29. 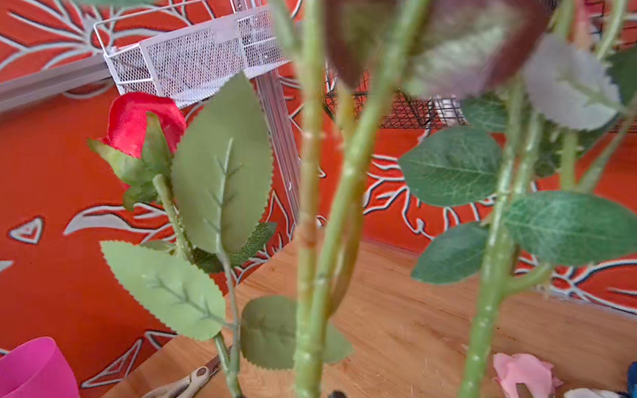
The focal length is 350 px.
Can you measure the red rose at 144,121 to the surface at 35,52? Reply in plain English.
403 mm
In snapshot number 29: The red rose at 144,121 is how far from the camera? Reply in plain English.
It's roughly 204 mm from the lens.
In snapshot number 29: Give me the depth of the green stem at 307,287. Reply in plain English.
Around 82 mm.
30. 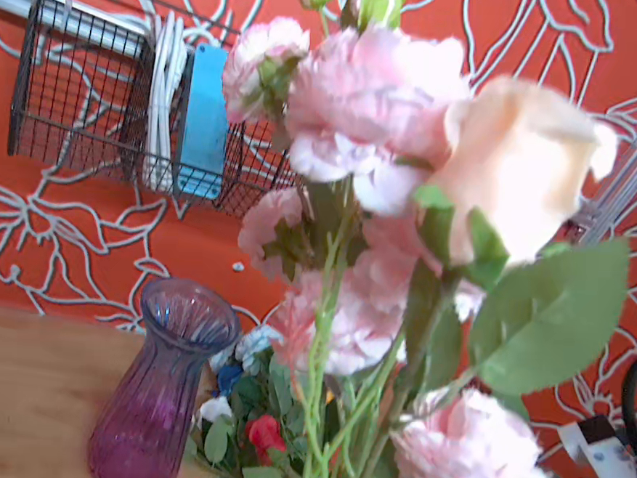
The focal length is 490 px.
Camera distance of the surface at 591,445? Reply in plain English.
Estimated at 535 mm.
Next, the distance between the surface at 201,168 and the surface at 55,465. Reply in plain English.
345 mm or so.
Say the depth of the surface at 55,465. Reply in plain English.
I'd say 473 mm.
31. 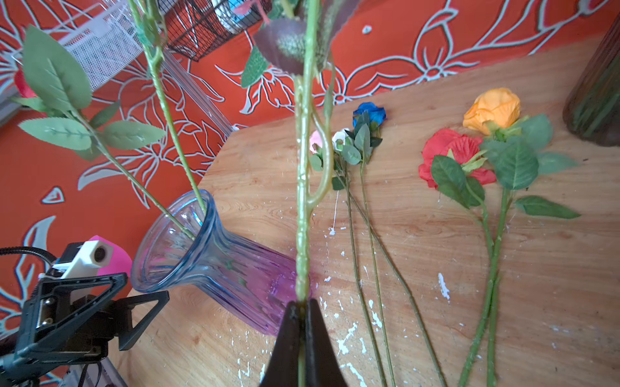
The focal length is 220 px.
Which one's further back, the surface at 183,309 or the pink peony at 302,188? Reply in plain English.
That would be the surface at 183,309.
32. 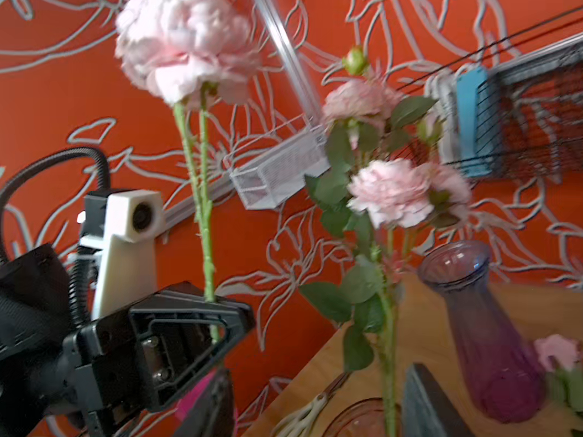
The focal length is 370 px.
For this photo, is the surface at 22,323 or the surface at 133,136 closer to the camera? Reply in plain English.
That would be the surface at 22,323.
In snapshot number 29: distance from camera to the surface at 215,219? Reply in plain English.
Looks like 145 mm.
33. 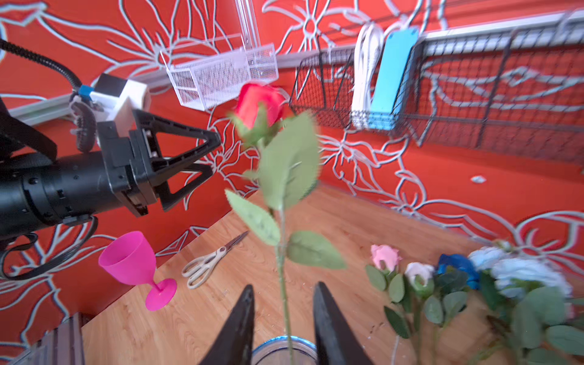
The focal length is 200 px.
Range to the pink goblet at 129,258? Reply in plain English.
Roughly 402 mm from the viewpoint.
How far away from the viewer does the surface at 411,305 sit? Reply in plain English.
About 370 mm.
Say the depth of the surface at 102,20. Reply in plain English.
About 425 mm from the camera.
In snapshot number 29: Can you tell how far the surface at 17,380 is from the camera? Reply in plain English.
Approximately 383 mm.
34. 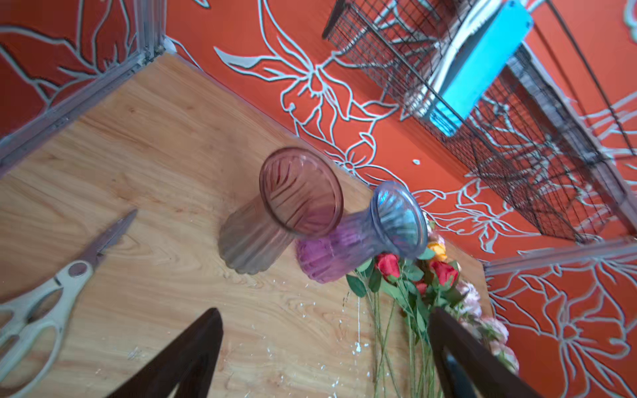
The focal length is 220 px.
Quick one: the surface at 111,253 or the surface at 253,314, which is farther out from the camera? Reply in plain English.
Probably the surface at 253,314.
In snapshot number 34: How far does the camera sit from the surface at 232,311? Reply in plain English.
It's roughly 338 mm from the lens.
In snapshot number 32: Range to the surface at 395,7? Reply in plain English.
Roughly 644 mm from the viewpoint.
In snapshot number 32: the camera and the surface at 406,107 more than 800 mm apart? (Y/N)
N
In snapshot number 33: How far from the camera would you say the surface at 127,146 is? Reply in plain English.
The depth is 181 mm.
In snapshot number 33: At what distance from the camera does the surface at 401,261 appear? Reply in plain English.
Close to 463 mm.
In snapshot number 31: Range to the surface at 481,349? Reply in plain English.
About 220 mm from the camera.
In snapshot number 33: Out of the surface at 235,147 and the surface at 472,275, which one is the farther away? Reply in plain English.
The surface at 235,147 is farther.
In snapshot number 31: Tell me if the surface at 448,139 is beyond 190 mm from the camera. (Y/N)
Y
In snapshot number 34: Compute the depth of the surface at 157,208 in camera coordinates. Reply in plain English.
338 mm or so.
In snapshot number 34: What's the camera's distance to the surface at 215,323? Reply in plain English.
Approximately 93 mm.
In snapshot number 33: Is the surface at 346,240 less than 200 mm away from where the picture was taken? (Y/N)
N
